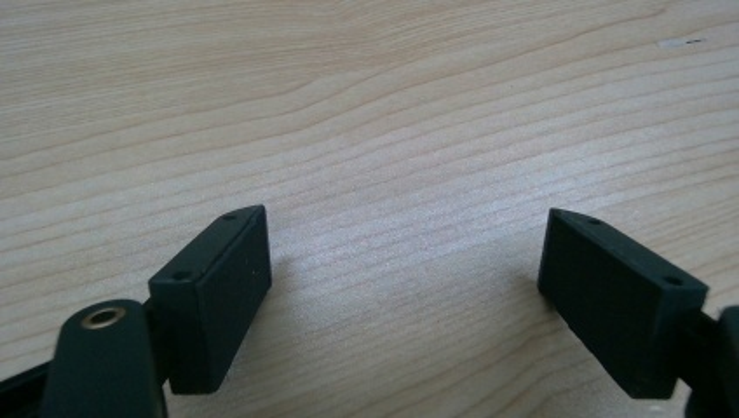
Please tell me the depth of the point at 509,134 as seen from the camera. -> about 132 mm
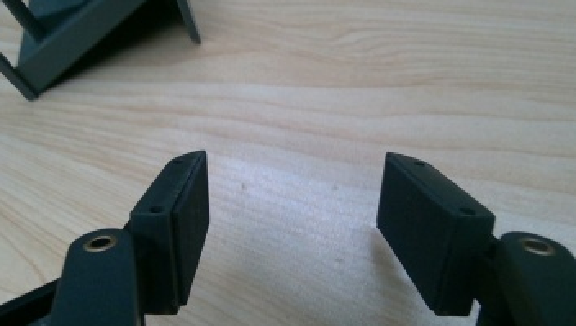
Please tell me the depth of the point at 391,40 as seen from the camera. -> about 169 mm
